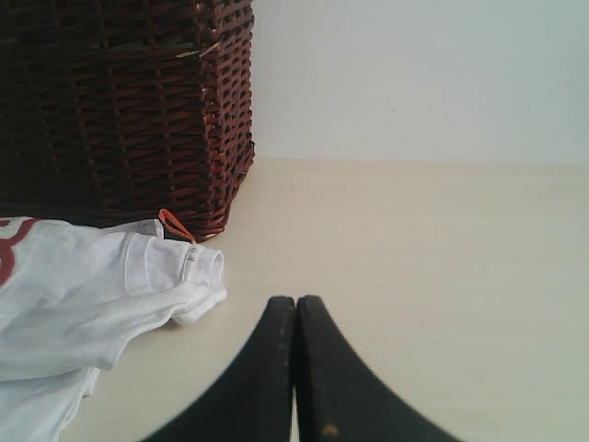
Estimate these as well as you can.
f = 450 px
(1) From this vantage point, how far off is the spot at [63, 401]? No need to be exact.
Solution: approx. 31 cm
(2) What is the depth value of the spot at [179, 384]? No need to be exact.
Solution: approx. 33 cm
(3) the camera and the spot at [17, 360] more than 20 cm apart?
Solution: yes
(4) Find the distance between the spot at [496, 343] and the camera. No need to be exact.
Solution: approx. 37 cm
